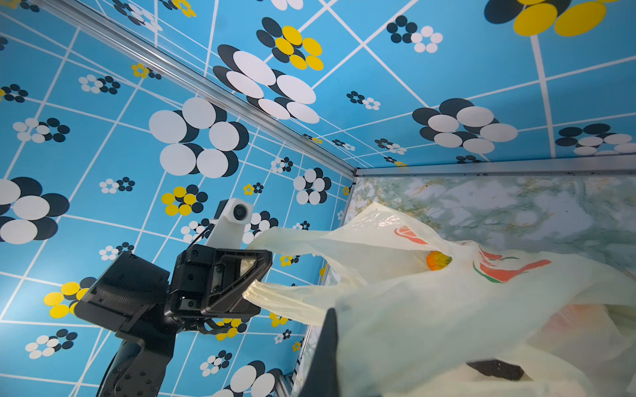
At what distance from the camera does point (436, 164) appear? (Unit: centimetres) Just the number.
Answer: 58.6
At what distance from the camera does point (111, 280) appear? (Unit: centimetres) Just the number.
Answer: 25.9
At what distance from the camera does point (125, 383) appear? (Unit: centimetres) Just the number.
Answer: 26.5
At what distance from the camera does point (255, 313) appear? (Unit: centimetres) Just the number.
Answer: 27.0
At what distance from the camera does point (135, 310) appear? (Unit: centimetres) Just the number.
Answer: 26.9
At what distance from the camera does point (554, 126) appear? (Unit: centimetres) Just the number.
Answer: 33.6
